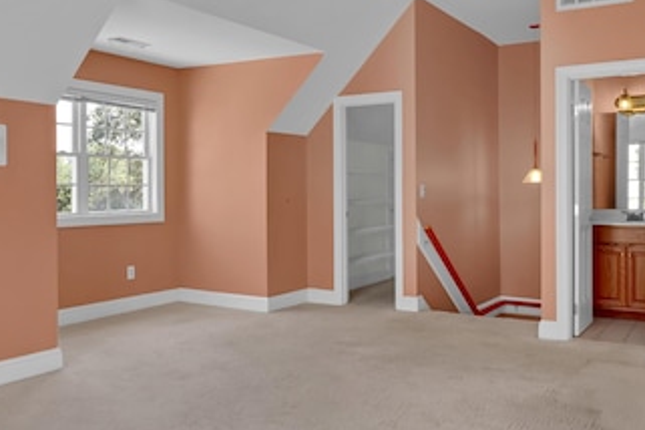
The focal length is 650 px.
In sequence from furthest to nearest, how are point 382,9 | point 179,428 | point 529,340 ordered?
point 382,9 > point 529,340 > point 179,428

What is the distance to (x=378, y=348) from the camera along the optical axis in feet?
16.2

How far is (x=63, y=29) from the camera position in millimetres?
4107

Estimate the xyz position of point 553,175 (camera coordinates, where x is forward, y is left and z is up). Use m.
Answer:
(5.05, -1.84, 0.31)

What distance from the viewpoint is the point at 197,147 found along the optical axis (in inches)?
273

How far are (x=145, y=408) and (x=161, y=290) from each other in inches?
131

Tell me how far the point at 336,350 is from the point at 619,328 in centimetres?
264

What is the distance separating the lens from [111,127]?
6509 mm

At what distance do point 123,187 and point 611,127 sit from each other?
525 cm

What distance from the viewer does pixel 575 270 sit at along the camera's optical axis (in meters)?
5.13

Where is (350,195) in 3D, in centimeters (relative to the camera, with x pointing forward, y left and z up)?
(767, -35, 23)

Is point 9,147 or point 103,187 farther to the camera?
point 103,187

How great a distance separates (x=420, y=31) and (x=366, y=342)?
10.1 feet

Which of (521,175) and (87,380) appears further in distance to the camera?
(521,175)

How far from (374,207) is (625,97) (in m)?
3.20

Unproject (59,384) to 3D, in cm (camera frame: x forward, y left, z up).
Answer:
(421, 163, -106)

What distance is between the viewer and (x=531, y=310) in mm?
7819

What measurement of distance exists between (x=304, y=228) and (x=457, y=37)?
265 centimetres

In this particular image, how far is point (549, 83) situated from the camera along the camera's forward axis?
5048mm

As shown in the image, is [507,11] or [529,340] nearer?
[529,340]

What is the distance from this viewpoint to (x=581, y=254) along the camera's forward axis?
17.6 feet

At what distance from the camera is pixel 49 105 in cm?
449

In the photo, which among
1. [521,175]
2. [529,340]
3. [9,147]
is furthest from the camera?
[521,175]
